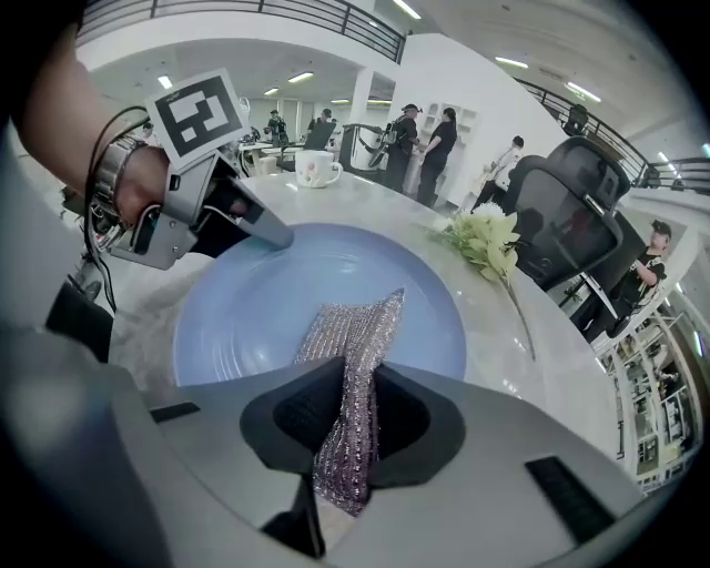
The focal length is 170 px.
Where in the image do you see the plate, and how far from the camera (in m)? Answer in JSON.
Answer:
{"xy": [244, 311], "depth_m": 0.147}

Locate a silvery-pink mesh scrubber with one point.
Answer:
(355,334)

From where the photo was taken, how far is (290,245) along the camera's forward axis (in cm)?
20.5

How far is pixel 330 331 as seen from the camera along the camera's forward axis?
133 mm

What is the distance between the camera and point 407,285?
0.198 meters

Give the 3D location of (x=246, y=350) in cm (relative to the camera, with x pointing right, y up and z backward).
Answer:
(-9.5, -6.2, -12.5)

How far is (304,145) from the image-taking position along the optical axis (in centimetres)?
182.0

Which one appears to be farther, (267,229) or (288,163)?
(288,163)

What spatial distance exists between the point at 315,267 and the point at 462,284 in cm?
21.8

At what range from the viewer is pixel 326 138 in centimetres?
173.7

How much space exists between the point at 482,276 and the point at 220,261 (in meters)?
0.388

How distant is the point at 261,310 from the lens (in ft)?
0.502

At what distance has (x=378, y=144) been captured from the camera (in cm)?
274.3

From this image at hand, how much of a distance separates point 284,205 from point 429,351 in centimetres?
36.1

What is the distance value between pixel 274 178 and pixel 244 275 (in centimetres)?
45.0

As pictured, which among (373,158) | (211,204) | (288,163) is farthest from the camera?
(373,158)

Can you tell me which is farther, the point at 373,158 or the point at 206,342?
the point at 373,158

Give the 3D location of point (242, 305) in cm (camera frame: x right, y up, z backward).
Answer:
(-11.4, -2.7, -15.0)

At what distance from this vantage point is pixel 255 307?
153mm
